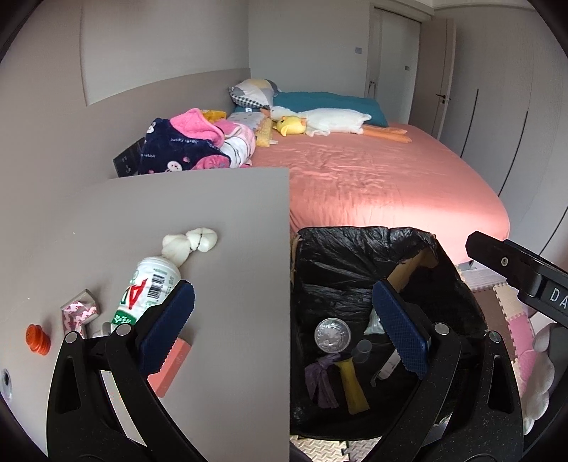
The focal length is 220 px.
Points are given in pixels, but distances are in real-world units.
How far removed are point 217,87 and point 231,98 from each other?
365 mm

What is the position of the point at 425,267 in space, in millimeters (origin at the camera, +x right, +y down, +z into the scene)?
(329, 96, 434)

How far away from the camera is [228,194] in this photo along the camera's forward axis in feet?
1.200

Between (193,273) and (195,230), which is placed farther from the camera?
(195,230)

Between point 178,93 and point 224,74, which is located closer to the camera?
point 178,93

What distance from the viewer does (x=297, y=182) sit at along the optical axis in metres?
0.930

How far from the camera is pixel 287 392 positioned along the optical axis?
0.149 meters

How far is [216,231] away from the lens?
0.297 metres

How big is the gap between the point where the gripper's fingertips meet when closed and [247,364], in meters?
0.103

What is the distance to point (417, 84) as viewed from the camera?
2236 millimetres

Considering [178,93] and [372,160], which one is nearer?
[178,93]

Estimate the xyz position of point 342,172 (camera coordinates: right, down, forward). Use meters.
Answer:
(0.282, -0.266, 1.028)

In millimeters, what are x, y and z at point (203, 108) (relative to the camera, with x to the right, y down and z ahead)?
(-473, -683, 1079)

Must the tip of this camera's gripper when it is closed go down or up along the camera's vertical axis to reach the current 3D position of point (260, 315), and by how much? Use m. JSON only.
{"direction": "down", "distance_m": 0.055}

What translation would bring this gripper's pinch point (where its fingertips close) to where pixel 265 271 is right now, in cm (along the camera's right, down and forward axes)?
(-2.3, 1.7, 11.9)

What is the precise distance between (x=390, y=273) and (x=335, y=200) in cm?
43.1

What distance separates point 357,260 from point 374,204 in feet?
1.546

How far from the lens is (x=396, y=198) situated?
2.883 ft

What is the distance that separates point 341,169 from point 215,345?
3.363 ft

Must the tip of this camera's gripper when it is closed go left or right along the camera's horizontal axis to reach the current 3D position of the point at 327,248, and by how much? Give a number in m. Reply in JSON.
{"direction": "right", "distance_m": 0.088}

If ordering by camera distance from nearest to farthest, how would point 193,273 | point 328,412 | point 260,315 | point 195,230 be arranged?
point 260,315, point 193,273, point 195,230, point 328,412

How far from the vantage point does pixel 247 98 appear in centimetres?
156.0

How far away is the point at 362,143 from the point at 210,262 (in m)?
1.398

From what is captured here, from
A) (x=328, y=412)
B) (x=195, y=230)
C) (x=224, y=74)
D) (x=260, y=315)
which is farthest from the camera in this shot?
(x=224, y=74)

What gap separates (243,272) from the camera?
247 mm

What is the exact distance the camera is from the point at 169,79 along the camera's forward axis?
2.156 ft

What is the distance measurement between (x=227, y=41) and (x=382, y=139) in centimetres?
147.2
